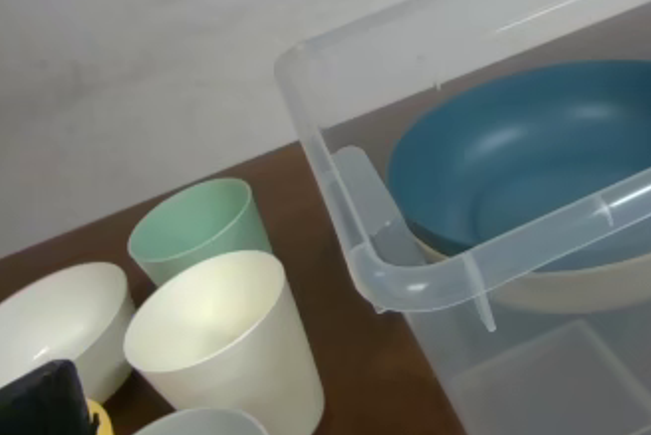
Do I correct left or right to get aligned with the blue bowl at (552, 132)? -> Right
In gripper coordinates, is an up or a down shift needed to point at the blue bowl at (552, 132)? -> Down
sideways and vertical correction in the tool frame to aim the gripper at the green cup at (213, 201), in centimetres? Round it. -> Left 12 centimetres; down 12 centimetres
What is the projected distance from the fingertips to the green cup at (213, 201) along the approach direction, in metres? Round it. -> 0.28 metres
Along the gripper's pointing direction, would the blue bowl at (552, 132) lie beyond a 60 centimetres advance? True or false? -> False
